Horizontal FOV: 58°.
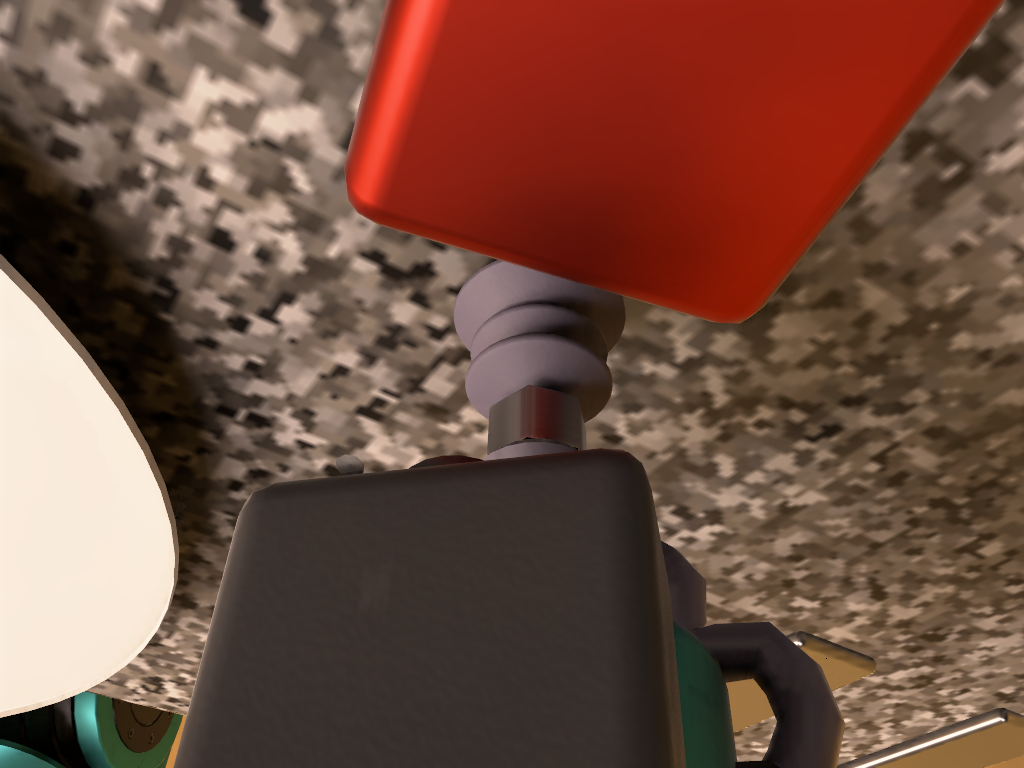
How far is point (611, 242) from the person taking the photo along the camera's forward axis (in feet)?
0.318

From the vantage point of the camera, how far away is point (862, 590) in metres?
0.219

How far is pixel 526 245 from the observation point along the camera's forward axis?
0.098m

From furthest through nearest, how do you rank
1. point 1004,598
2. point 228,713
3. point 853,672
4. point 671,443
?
point 1004,598 > point 671,443 > point 853,672 > point 228,713

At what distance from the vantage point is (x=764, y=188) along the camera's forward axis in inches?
3.59

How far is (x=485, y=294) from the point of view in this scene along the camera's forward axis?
0.128m

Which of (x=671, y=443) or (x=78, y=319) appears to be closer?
(x=78, y=319)

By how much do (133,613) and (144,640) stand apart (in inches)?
0.48

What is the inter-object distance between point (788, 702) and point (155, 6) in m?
0.109

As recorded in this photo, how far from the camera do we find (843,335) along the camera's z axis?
0.510 feet

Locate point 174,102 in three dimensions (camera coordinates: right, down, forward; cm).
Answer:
(-4.6, -3.8, 12.6)

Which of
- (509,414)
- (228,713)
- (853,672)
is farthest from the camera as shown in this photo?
(853,672)

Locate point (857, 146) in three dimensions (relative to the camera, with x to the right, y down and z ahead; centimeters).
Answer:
(3.2, -2.2, 8.7)

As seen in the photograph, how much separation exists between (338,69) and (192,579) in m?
0.147

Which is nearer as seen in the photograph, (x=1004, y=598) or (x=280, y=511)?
(x=280, y=511)

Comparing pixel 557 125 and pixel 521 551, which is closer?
pixel 521 551

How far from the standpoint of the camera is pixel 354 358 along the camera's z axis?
6.44 inches

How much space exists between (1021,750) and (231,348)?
16.2cm

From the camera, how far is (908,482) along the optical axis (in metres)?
0.186

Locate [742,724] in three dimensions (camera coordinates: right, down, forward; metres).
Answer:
(0.041, 0.061, 0.167)

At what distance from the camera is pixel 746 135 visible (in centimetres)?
8.7

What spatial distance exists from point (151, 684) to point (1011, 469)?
0.235 meters

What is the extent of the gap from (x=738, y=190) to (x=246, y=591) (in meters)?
0.059
